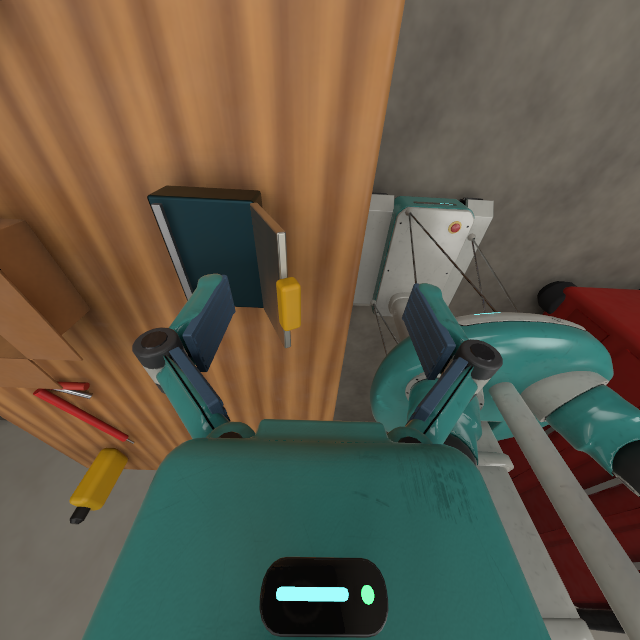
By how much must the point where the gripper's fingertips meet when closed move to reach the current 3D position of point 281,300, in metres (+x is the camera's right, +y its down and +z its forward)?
(-0.032, -0.003, 0.069)

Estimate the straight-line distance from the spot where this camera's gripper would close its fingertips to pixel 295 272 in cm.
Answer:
20.4

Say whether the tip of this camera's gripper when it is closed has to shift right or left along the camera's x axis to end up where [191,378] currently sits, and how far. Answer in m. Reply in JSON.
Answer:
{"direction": "left", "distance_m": 0.042}

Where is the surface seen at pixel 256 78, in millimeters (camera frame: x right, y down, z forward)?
(-54, -204, 207)

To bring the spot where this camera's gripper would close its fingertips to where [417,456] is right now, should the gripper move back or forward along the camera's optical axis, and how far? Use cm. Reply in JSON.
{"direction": "back", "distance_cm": 8.3}

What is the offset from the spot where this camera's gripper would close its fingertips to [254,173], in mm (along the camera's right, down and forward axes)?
(-68, -138, 118)

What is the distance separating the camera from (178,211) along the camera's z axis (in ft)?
0.775

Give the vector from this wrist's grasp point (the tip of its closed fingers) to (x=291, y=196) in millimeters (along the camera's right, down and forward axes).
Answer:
(-31, -122, 132)

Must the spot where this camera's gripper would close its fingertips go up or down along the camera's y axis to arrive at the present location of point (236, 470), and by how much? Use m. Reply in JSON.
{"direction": "down", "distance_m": 0.043}

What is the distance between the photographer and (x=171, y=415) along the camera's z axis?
1.967ft

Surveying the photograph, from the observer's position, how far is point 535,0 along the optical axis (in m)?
0.715

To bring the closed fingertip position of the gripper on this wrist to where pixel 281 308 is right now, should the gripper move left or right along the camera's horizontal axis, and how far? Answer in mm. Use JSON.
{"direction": "left", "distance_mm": 33}

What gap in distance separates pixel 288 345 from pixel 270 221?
0.412ft

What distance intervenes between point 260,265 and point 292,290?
7.8 cm

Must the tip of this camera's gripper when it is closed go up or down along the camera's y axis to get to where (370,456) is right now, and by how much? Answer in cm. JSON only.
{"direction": "down", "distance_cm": 4.2}

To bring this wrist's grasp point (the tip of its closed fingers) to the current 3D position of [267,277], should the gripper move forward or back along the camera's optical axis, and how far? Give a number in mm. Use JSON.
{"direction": "forward", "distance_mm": 109}

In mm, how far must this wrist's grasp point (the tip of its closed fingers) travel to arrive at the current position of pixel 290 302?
76

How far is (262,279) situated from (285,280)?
0.243 feet

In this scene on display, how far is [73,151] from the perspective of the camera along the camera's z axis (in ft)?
0.797

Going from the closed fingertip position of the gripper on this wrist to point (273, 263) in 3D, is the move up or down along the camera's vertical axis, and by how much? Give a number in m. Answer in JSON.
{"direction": "up", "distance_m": 0.035}
